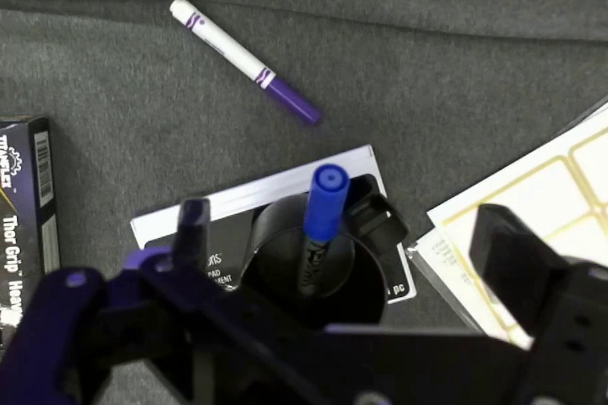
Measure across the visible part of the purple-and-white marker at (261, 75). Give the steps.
Actual size ≈ 13.8 cm
Opposite edges: (172, 2), (317, 121)
Apparent size = √((317 − 172)² + (121 − 2)²) = 188 px
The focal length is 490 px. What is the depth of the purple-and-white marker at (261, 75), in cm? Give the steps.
Depth = focal length × actual size ÷ apparent size = 490 × 13.8 ÷ 188 = 36.0 cm
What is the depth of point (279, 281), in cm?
33.3
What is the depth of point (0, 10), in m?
0.371
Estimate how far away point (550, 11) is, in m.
0.346
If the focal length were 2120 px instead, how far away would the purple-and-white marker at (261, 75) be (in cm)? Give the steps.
Depth = focal length × actual size ÷ apparent size = 2120 × 13.8 ÷ 188 = 155.6 cm
